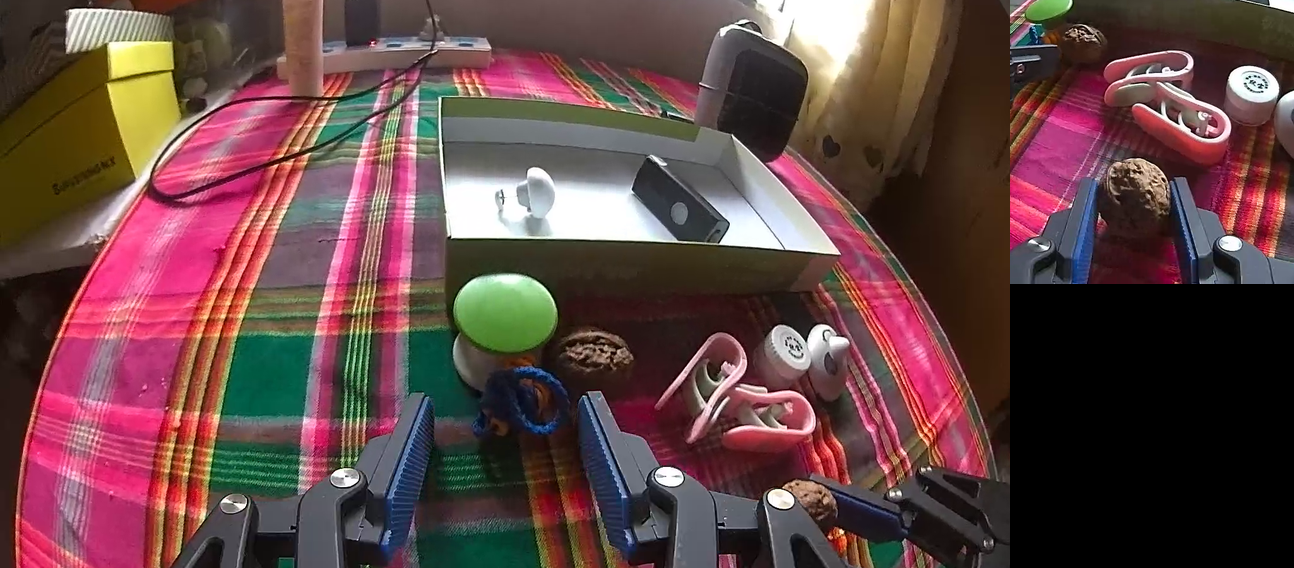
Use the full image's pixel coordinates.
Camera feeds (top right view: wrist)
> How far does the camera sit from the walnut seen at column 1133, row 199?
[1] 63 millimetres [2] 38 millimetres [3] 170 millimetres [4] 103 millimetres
4
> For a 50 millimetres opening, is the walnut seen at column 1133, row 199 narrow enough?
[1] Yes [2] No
1
